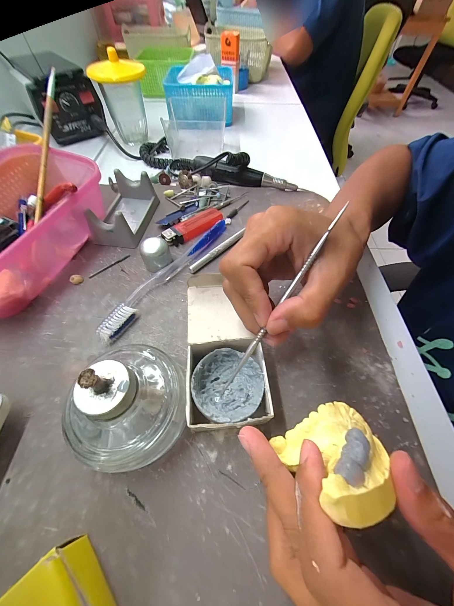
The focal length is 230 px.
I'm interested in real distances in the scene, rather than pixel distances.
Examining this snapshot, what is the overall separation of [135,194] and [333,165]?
119.3cm

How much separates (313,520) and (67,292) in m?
0.26

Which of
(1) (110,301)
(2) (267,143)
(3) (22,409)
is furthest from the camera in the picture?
(2) (267,143)

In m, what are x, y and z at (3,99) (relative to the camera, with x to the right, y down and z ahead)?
(-0.470, -0.427, 0.484)

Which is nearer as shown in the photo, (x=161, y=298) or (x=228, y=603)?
(x=228, y=603)

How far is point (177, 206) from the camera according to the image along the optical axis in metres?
0.31

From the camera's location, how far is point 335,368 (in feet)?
0.64

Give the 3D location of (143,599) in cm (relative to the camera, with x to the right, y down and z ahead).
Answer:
(-4.5, 16.0, 12.5)

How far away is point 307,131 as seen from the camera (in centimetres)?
75.8

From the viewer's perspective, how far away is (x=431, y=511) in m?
0.10

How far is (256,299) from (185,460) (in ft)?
0.40

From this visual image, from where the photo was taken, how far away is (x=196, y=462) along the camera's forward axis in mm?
158

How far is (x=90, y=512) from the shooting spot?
144mm

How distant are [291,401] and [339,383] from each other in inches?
1.70

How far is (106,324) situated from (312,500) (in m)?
0.19

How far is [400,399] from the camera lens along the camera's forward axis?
0.18m

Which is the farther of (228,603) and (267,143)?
(267,143)

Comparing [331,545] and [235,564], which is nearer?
[331,545]

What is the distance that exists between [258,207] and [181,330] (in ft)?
0.69

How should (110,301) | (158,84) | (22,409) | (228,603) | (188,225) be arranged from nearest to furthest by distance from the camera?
(228,603) → (22,409) → (110,301) → (188,225) → (158,84)

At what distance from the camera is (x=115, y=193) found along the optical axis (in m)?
0.34

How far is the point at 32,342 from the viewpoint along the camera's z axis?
20.7 cm

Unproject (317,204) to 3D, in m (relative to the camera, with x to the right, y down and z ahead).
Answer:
(0.127, -0.139, 0.324)
